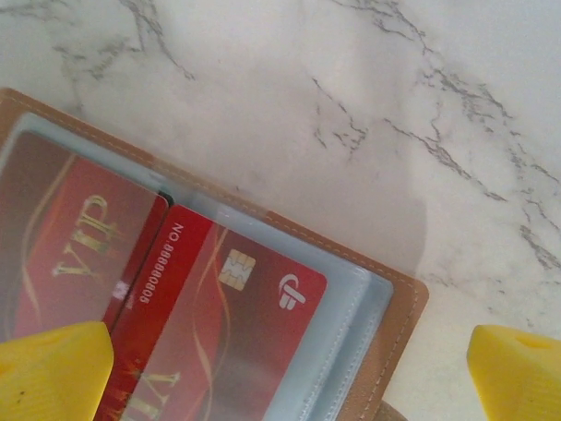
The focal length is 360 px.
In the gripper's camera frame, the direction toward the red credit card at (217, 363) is down.
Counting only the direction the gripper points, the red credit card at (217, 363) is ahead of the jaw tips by 1.0 cm.
